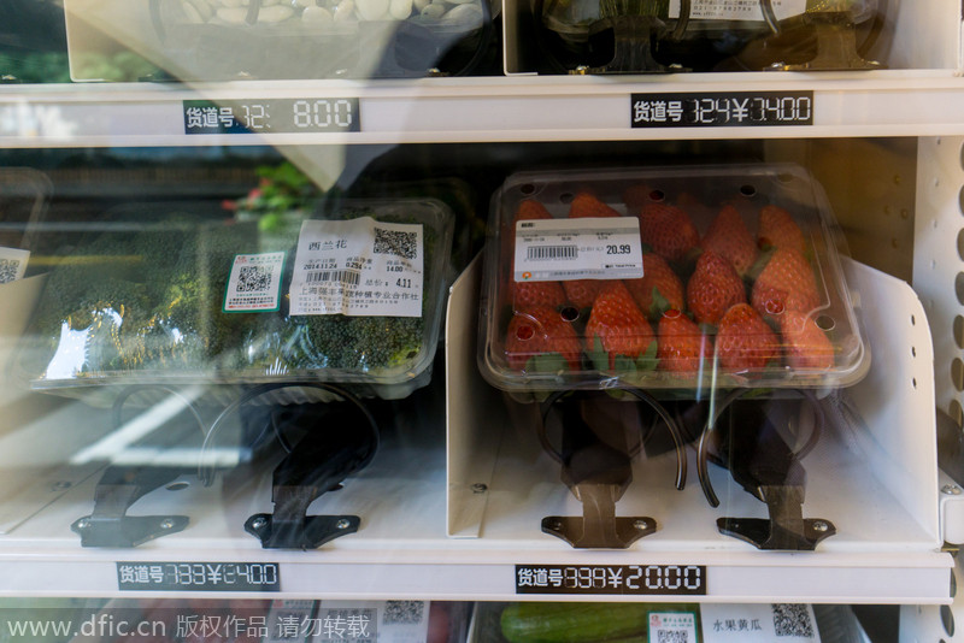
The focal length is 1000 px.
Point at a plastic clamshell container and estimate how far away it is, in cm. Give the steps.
Pixel: (246, 300)
Edges: (33, 322), (445, 282)
Size in the image = sqrt((445 - 33)**2 + (322 - 282)**2) = 414 px
Actual size ~ 21.0 cm
Depth = focal length * actual size / size in the image = 1000 * 21.0 / 414 = 50.7 cm
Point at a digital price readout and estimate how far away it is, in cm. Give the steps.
Pixel: (612, 579)
Edges: (516, 577), (704, 579)
Size in the image = sqrt((704 - 516)**2 + (579 - 577)**2) = 188 px
Actual size ~ 8.4 cm
Depth = focal length * actual size / size in the image = 1000 * 8.4 / 188 = 44.7 cm
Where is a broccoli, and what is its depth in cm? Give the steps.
Pixel: (145, 299)
Edges: (34, 325), (227, 279)
Size in the image = sqrt((227 - 34)**2 + (325 - 279)**2) = 198 px
Actual size ~ 10.2 cm
Depth = focal length * actual size / size in the image = 1000 * 10.2 / 198 = 51.5 cm
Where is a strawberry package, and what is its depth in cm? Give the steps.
Pixel: (666, 281)
Edges: (486, 277), (847, 291)
Size in the image = sqrt((847 - 486)**2 + (291 - 277)**2) = 361 px
Actual size ~ 17.9 cm
Depth = focal length * actual size / size in the image = 1000 * 17.9 / 361 = 49.6 cm
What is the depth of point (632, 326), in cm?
48.0
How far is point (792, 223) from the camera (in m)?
0.52
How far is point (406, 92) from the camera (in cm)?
42.8
